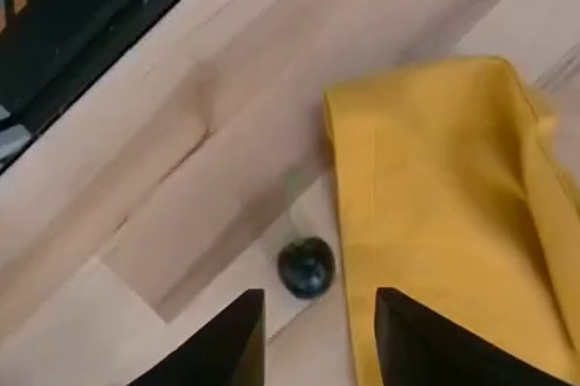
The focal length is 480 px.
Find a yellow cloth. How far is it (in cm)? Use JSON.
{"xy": [473, 226], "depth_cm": 19.0}
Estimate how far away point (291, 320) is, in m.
0.211
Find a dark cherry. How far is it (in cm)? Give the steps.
Pixel: (306, 257)
Endpoints: (306, 239), (306, 298)
Apparent size = 298 − 239 = 59 px
Real size ≈ 2.4 cm
Distance from the camera = focal length × real size / apparent size = 480 × 2.4 / 59 = 19.5 cm
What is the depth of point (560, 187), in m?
0.191
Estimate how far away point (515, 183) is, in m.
0.200
